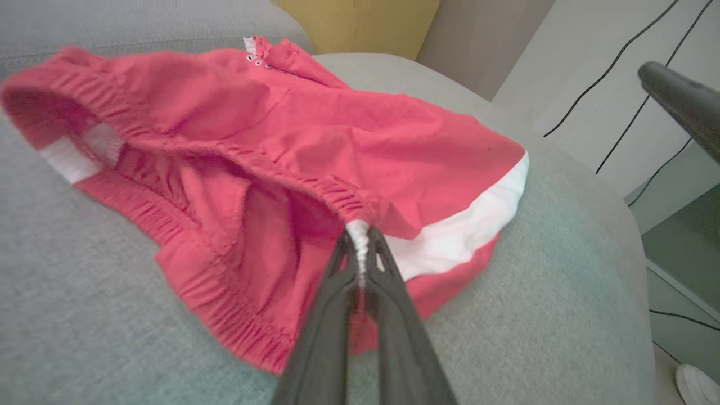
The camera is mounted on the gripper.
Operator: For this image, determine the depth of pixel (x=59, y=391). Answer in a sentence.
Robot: In camera coordinates, pixel (x=59, y=391) has a depth of 8.0cm.
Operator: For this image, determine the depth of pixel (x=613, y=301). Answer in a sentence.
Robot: In camera coordinates, pixel (x=613, y=301) has a depth of 22.0cm.
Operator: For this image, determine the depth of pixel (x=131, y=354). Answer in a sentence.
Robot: In camera coordinates, pixel (x=131, y=354) has a depth of 9.3cm.
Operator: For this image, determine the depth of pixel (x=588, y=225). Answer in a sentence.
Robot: In camera coordinates, pixel (x=588, y=225) has a depth of 28.1cm.
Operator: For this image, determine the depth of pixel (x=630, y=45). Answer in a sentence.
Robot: In camera coordinates, pixel (x=630, y=45) has a depth of 65.3cm.
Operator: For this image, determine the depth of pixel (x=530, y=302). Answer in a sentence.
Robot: In camera coordinates, pixel (x=530, y=302) has a depth of 18.1cm.
